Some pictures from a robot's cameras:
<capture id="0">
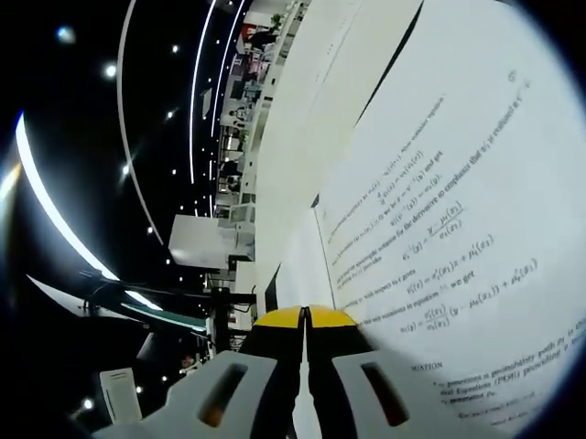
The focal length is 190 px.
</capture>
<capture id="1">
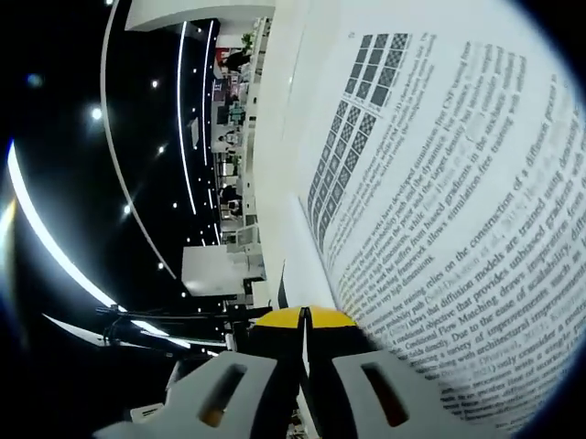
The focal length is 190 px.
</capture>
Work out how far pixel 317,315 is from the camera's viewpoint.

Pixel 317,315 sits 9.4 cm from the camera.

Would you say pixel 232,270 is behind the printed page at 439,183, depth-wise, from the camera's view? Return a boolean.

true

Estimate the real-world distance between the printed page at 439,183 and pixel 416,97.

The direct distance between the printed page at 439,183 and pixel 416,97 works out to 2.9 cm.

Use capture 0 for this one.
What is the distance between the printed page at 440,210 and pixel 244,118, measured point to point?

The direct distance between the printed page at 440,210 and pixel 244,118 works out to 610.9 cm.

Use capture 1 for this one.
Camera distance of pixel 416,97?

In camera coordinates, pixel 416,97 has a depth of 4.3 cm.

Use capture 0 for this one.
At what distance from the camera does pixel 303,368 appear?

From the lens, pixel 303,368 is about 15.4 cm away.

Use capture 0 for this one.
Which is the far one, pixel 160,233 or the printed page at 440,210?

Between pixel 160,233 and the printed page at 440,210, the object deeper in the scene is pixel 160,233.

